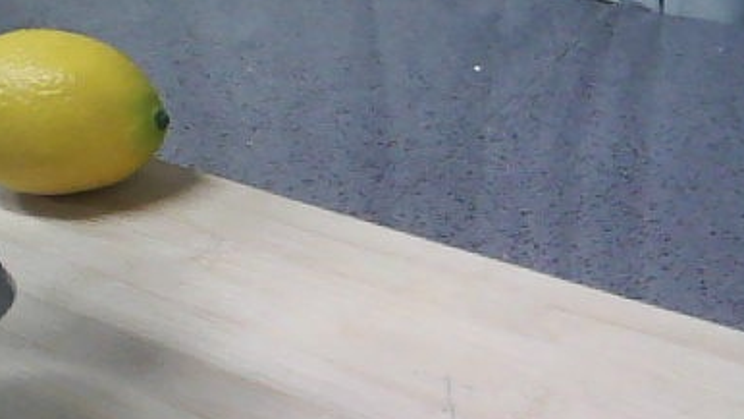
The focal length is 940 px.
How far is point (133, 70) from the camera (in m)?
0.37
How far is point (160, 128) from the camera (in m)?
0.38
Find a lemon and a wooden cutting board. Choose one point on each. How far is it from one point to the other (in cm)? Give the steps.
Lemon: at (74, 118), depth ≈ 35.1 cm
Wooden cutting board: at (270, 360), depth ≈ 30.4 cm
Offset in the image plane ≈ 11.8 cm
Depth offset = 35.1 - 30.4 = 4.7 cm
Straight-line distance = √(offset in the image plane² + depth offset²) = √(11.8² + 4.7²) = 12.7 cm
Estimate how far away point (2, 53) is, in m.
0.35
